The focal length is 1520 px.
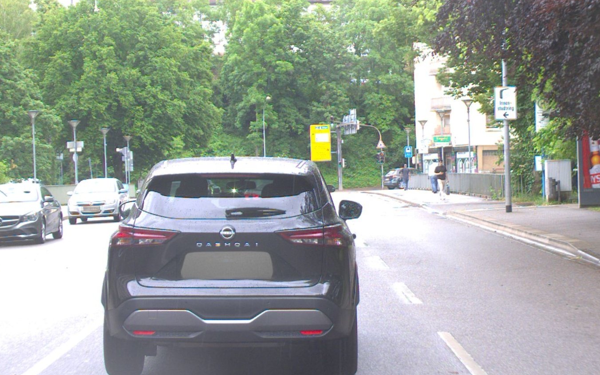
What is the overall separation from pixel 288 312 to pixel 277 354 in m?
0.34

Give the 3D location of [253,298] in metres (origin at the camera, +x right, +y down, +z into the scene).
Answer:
(-0.31, 0.73, 10.03)

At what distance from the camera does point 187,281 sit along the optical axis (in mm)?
10000

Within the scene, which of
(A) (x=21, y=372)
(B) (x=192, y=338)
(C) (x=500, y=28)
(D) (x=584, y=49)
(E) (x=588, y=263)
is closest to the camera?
(B) (x=192, y=338)

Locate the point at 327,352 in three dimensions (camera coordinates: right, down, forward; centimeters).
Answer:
(18, 110, 1018)

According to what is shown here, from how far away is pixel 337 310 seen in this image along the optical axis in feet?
32.7

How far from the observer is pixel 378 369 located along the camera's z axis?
37.9 feet

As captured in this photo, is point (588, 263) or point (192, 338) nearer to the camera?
point (192, 338)

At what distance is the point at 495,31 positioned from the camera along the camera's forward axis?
31.1m

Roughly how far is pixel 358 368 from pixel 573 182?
123 ft

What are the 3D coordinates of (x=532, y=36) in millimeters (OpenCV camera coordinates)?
(4575, -2940, 29783)

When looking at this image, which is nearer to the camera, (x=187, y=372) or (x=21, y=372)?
(x=187, y=372)

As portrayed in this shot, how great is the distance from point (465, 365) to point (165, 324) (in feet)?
9.82

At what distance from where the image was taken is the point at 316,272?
9979mm

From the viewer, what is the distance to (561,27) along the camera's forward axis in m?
24.2

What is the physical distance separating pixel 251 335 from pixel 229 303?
0.26m

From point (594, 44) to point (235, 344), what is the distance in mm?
18655

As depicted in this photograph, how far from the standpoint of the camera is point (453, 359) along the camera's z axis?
39.4ft

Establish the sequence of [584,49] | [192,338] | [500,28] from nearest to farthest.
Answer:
[192,338]
[584,49]
[500,28]

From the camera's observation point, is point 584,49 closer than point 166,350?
No

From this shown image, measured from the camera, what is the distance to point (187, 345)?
1003cm

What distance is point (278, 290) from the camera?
993cm

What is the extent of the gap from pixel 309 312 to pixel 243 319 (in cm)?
45
